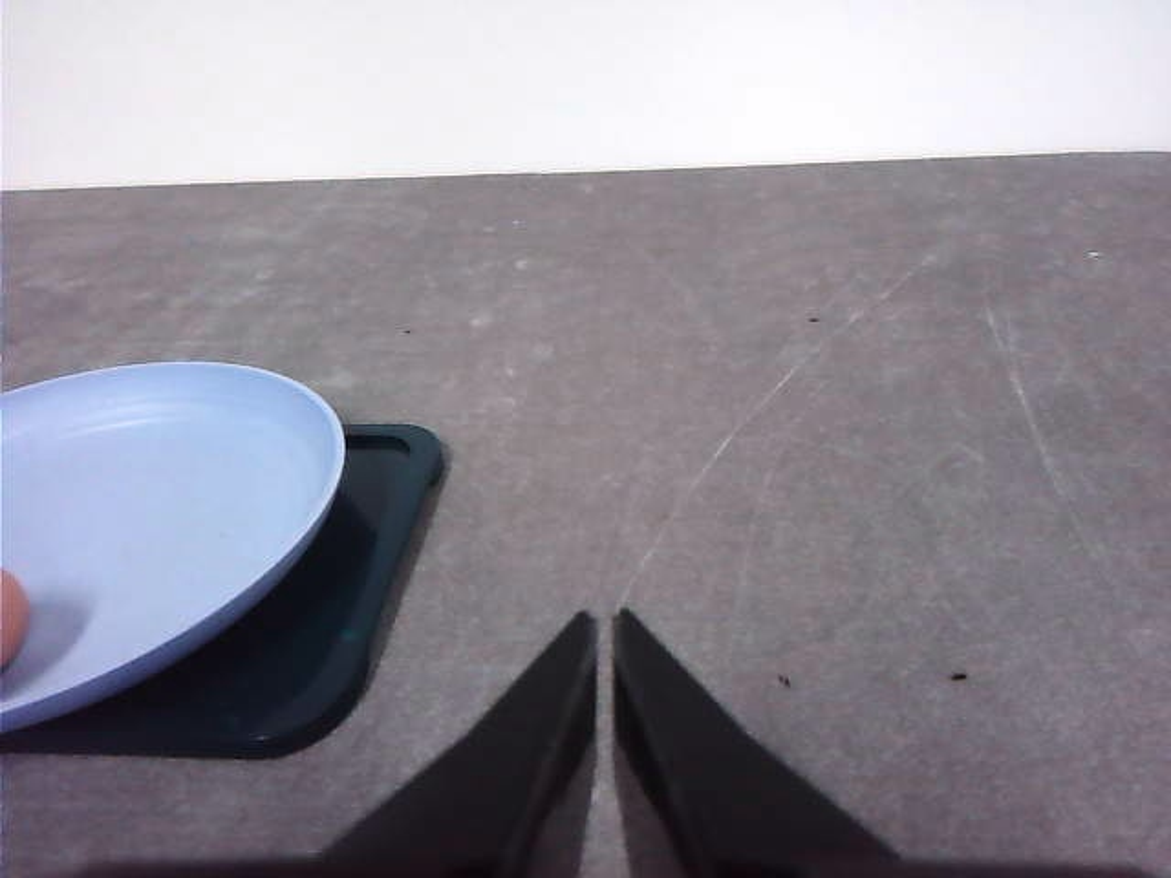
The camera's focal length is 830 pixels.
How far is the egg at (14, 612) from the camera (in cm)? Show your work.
True span ≈ 2.5 cm
Edges: (14, 577), (14, 657)
Span in the image = 657 - 577 = 80 px
Distance = focal length * true span / span in the image = 830 * 2.5 / 80 = 25.9 cm
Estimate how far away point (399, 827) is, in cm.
6.9
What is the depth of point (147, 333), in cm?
46.8
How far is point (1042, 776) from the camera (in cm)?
22.6
